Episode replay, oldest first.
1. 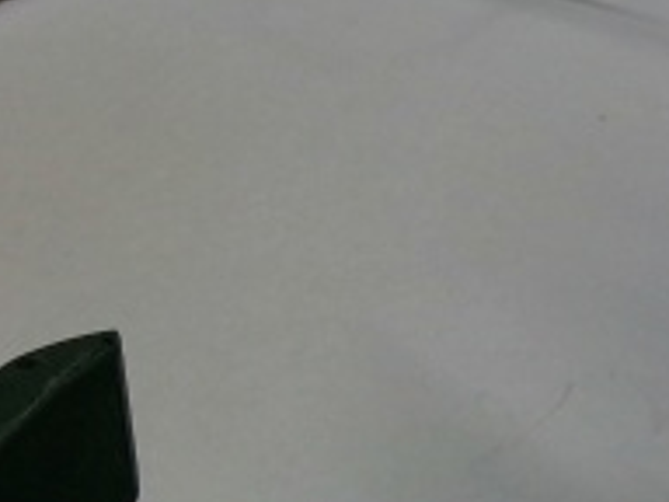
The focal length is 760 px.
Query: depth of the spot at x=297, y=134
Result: The spot at x=297, y=134 sits about 0.224 metres away.
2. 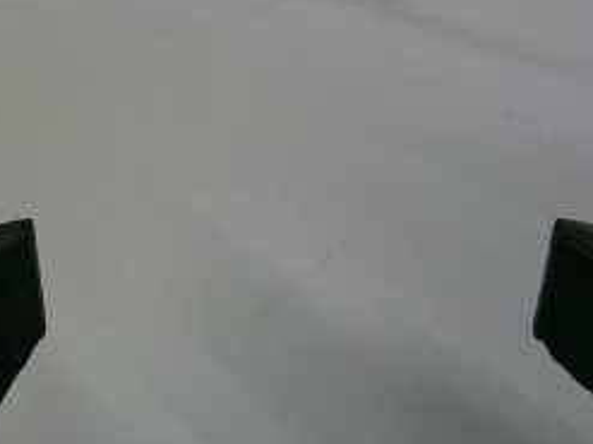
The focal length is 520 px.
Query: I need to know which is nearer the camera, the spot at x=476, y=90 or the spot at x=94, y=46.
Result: The spot at x=476, y=90, it seems.
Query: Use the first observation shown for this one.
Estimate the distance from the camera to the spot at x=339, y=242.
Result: 0.191 metres or so.
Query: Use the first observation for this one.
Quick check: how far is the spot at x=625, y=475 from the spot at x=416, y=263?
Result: It comes to 0.070 metres.
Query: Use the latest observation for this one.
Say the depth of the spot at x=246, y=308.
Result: The depth is 0.146 metres.
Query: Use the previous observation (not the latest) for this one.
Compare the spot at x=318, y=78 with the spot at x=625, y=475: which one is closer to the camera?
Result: Should be the spot at x=625, y=475.
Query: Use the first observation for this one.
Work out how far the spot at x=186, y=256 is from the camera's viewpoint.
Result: Maybe 0.202 metres.
